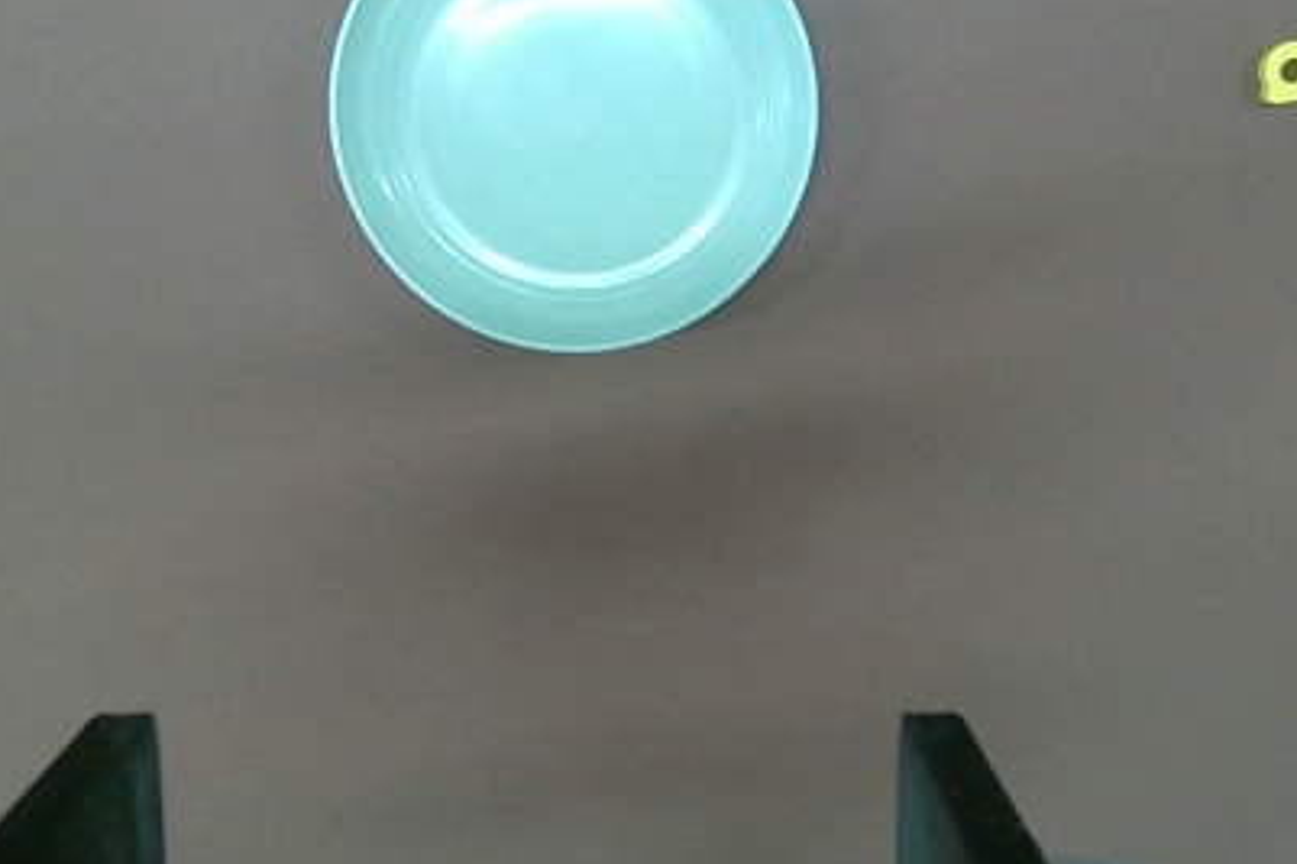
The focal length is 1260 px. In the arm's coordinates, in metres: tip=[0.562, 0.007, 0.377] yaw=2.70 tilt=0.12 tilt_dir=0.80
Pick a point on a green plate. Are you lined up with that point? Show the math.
Green plate: at (570, 82)
Going straight down, the gripper lands at: (622, 231)
Offset right in the image ≈ -0.021 m
Offset up in the image ≈ 0.063 m
Image right, in the arm's axes = (cos(yaw), sin(yaw)) = (cos(2.70), sin(2.70)) = (-0.904, 0.427)
Image up, in the arm's axes = (-sin(yaw), cos(yaw)) = (-0.427, -0.904)
Move = offset right × image right + offset up × image up = -0.021 × (-0.904, 0.427) + 0.063 × (-0.427, -0.904) = (-0.008, -0.066) m
Goal = tip + move = (0.562, 0.007) + (-0.008, -0.066) = (0.554, -0.059) m
Distance to move = √((-0.008)² + (-0.066)²) = 0.066 m
Lined up (within 0.02 m)? 0.066 ≥ 0.02, so no
